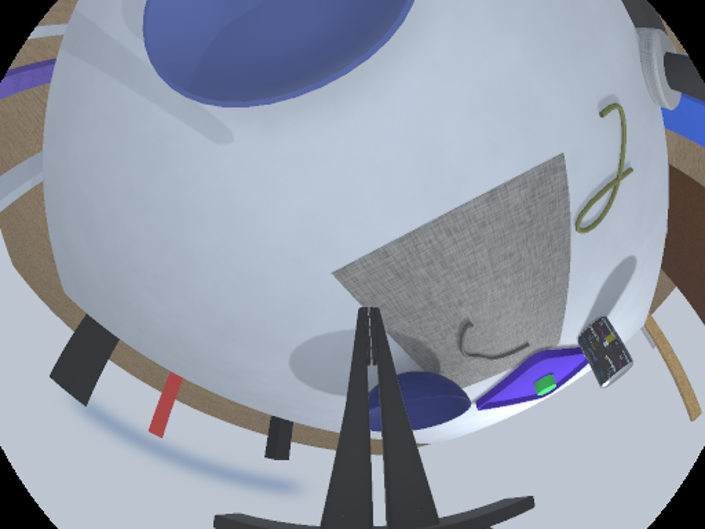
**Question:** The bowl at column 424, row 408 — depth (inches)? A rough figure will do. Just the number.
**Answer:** 14

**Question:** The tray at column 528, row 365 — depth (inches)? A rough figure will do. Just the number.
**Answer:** 12

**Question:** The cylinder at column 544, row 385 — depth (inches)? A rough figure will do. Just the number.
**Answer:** 14

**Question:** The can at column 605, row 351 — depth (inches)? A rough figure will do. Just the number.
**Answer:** 9

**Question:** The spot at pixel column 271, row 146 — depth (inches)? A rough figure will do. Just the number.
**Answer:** 6

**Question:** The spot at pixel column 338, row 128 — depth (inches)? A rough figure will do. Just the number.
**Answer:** 5

